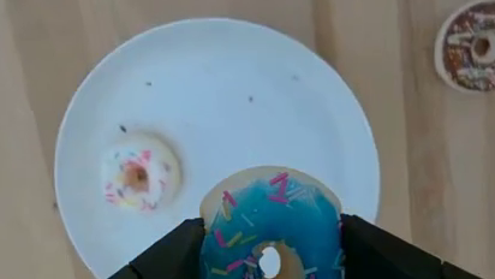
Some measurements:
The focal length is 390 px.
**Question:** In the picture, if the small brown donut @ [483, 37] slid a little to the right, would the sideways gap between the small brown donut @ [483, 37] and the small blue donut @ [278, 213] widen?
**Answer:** Yes

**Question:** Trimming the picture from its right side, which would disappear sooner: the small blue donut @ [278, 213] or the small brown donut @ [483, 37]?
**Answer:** The small brown donut

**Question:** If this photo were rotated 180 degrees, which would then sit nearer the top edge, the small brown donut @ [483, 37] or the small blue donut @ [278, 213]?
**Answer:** The small blue donut

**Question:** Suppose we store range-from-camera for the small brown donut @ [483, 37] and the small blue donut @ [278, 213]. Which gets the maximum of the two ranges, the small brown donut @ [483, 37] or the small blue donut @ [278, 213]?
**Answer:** The small brown donut

